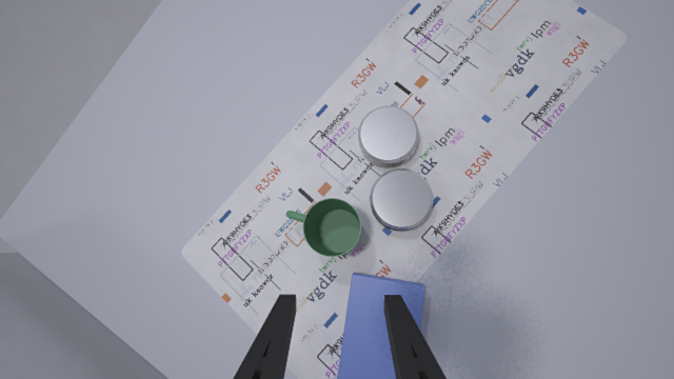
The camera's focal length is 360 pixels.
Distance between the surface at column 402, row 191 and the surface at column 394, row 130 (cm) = 8.7
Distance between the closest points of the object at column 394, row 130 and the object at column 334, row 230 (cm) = 7.6
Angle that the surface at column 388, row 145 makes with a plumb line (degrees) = 90
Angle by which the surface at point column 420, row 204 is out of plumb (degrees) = 90
